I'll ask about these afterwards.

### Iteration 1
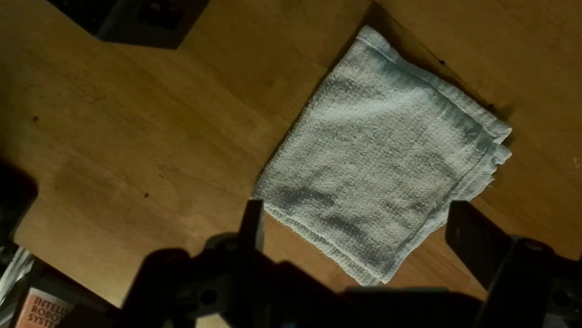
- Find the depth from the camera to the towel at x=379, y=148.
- roughly 349 millimetres

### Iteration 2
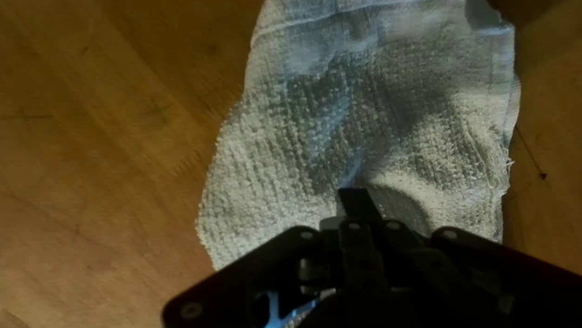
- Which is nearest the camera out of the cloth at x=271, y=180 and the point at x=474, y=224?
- the cloth at x=271, y=180
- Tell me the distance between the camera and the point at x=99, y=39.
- roughly 174 millimetres
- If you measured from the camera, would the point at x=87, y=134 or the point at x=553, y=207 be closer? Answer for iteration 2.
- the point at x=87, y=134
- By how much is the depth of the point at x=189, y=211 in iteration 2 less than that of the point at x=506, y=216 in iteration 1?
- 177 millimetres
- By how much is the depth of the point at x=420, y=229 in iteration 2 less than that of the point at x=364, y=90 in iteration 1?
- 126 millimetres
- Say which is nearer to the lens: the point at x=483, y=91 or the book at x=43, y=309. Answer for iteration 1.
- the point at x=483, y=91
